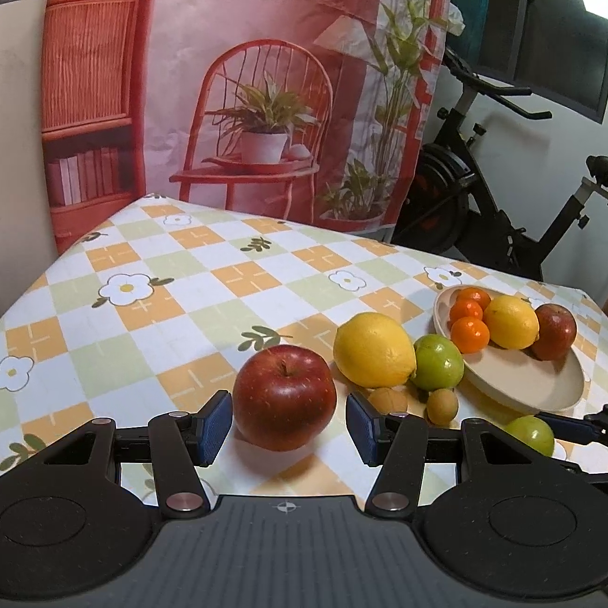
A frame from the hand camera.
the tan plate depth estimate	28.6 centimeters
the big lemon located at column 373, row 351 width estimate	5.8 centimeters
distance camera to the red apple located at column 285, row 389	18.2 centimeters
